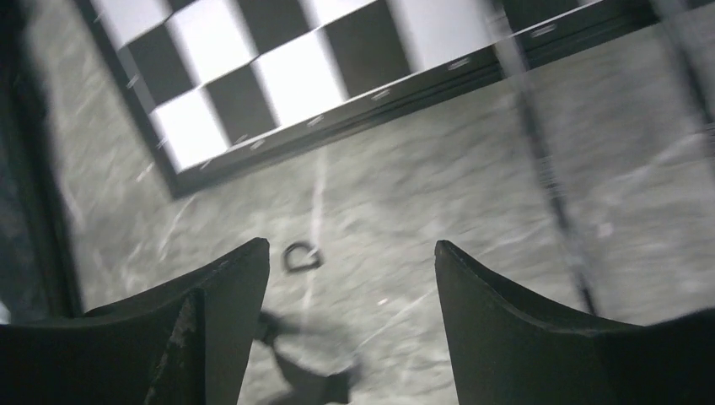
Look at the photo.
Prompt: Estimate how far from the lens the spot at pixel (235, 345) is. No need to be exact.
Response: The distance from the camera to the spot at pixel (235, 345) is 112 millimeters.

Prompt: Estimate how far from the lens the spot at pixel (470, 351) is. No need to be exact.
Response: The distance from the camera to the spot at pixel (470, 351) is 99 millimeters.

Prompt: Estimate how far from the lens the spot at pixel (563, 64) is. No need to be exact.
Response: The distance from the camera to the spot at pixel (563, 64) is 169 millimeters.

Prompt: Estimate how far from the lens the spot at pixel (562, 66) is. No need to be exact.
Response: The distance from the camera to the spot at pixel (562, 66) is 170 millimeters.

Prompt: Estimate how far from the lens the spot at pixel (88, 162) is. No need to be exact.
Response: The distance from the camera to the spot at pixel (88, 162) is 249 millimeters.

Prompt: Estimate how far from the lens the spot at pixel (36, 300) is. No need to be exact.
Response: The distance from the camera to the spot at pixel (36, 300) is 297 millimeters.

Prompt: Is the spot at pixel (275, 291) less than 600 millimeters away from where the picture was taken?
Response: Yes.

